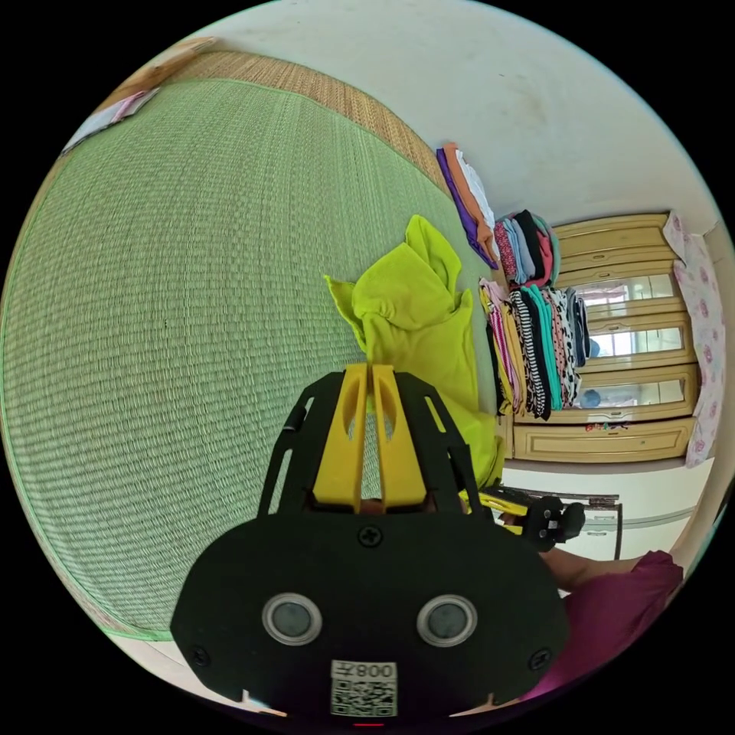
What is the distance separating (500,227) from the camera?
1180 millimetres

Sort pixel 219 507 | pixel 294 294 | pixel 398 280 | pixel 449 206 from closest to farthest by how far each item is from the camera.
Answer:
pixel 219 507, pixel 294 294, pixel 398 280, pixel 449 206

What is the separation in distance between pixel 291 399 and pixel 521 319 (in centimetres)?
80.3

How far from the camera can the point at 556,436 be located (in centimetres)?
164.3

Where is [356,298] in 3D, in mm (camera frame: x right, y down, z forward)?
(-19, -104, 286)

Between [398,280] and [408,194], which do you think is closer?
[398,280]

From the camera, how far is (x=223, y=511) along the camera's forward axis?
16.4cm

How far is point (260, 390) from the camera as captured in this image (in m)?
0.209

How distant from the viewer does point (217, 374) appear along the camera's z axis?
0.180 m

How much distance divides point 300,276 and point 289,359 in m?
0.107

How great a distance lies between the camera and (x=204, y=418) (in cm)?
16.8

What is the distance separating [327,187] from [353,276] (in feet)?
0.560

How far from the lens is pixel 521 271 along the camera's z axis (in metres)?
1.213

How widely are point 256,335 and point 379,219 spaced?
326 mm

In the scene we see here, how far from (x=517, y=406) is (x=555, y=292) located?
0.477 metres

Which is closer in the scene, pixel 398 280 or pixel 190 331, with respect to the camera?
pixel 190 331

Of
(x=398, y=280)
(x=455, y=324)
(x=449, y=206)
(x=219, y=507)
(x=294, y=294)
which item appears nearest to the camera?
(x=219, y=507)

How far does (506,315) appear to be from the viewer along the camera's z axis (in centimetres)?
69.2

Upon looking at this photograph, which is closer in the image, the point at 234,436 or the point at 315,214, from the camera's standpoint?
the point at 234,436

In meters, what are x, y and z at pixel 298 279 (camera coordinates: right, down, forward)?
(-0.089, -0.117, 0.242)

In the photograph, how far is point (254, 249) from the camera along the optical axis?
0.667 ft

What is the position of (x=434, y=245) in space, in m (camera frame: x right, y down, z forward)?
(0.142, -0.283, 0.413)

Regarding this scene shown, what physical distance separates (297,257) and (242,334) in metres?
0.123
